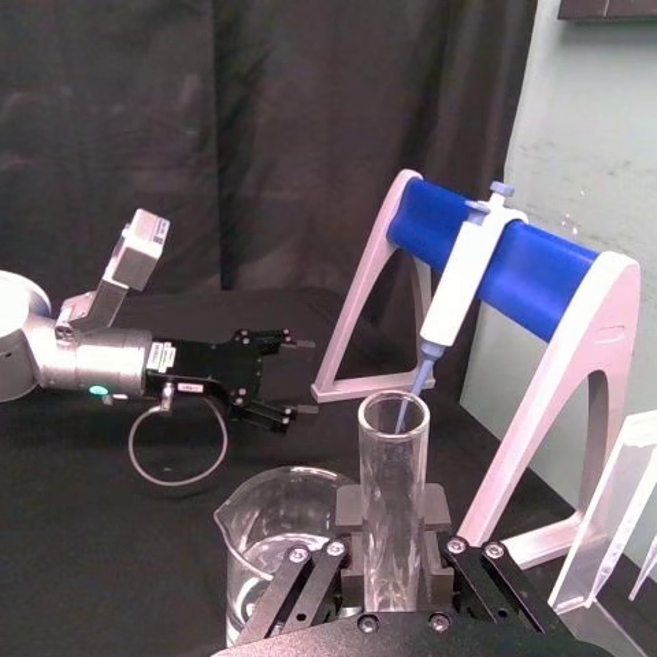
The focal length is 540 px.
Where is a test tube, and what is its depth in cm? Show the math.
Pixel: (392, 457)
Edges: (362, 501), (422, 501)
Apparent size = 422 - 362 = 60 px
Real size: about 1.5 cm
Distance = focal length * real size / apparent size = 540 * 1.5 / 60 = 13.5 cm
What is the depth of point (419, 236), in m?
0.53
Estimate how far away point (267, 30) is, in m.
0.75
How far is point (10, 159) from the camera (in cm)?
70.2
